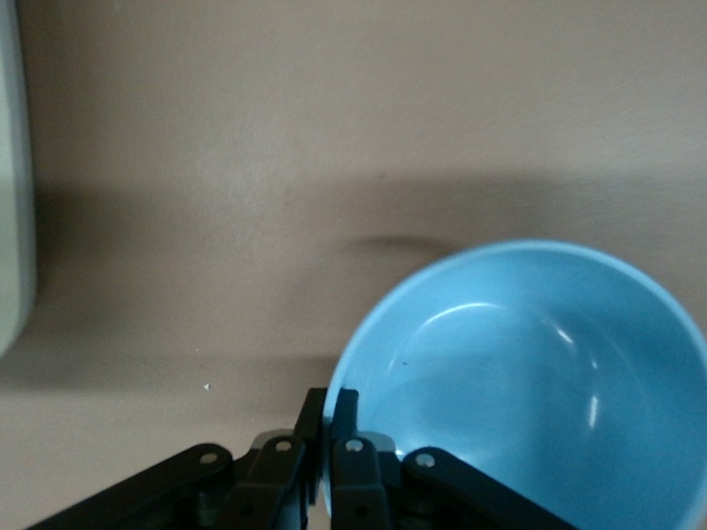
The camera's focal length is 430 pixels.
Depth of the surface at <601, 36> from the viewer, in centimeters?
Estimated at 17.1 centimeters.
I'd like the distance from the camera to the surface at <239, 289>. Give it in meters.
The depth is 0.193 meters.
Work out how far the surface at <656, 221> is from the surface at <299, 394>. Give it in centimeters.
17.7 centimeters
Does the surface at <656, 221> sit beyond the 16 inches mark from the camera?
Nope.
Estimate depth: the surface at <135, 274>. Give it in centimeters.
19.3 centimeters.
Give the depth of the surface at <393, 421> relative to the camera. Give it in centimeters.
About 18.7 centimeters.
